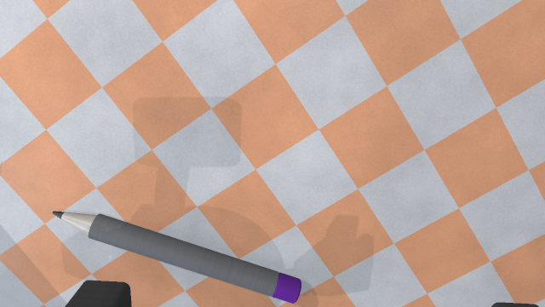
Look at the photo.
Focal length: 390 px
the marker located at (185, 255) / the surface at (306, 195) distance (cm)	6.9
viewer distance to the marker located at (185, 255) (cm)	19.9
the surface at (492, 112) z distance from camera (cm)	18.4
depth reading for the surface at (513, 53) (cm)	17.6
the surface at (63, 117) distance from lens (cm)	19.1
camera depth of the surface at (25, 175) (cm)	20.1
